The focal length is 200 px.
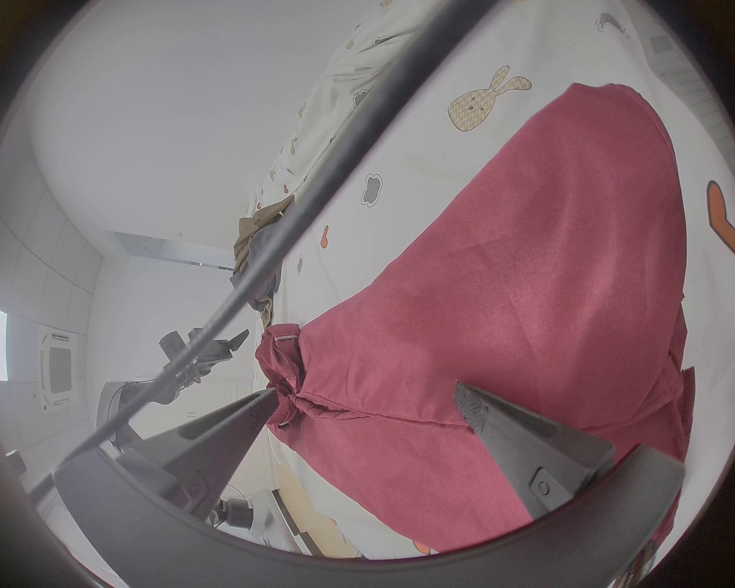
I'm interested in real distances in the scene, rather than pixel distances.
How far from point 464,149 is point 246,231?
2.351 ft

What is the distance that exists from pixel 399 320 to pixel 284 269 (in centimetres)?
50.4

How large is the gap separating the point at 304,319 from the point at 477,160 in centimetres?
35.9

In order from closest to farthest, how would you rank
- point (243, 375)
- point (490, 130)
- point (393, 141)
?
point (490, 130), point (393, 141), point (243, 375)

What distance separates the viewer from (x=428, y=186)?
0.524 feet

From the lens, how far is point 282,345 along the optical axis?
0.327 metres

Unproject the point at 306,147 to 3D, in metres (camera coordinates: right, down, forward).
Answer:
(-0.182, -0.438, 0.494)

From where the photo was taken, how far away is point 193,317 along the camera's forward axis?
8.171ft

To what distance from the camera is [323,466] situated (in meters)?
0.220

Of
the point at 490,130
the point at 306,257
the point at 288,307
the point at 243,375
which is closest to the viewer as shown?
the point at 490,130

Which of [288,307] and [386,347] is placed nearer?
[386,347]

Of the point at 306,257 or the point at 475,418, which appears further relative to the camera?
the point at 306,257

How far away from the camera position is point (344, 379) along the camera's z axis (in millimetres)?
182

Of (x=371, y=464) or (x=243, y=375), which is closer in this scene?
(x=371, y=464)

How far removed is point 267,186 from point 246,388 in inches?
94.94

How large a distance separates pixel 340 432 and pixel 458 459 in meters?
0.158

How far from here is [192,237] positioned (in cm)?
162.6

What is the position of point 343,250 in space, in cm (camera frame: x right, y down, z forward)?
(-3.4, -6.3, 27.8)

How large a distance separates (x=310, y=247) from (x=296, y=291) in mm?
109

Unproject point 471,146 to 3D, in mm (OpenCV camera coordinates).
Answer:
(83, -117, 124)

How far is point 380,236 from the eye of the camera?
0.210 meters

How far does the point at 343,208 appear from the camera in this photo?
0.300 meters

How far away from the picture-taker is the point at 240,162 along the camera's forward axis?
0.933 meters
